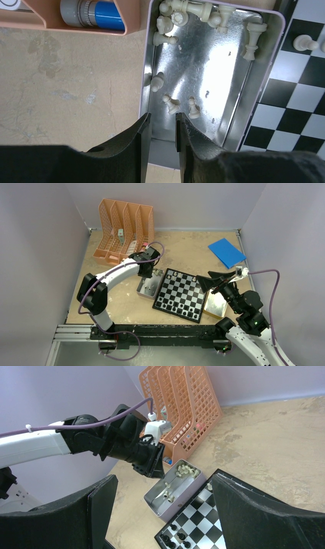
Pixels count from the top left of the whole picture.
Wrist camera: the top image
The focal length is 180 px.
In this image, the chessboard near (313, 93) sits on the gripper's right.
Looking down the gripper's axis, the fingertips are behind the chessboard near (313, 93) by 0.04 m.
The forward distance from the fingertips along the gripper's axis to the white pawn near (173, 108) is 0.05 m.
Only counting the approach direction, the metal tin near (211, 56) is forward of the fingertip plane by 0.08 m.
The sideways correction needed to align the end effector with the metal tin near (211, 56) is 0.05 m to the right.
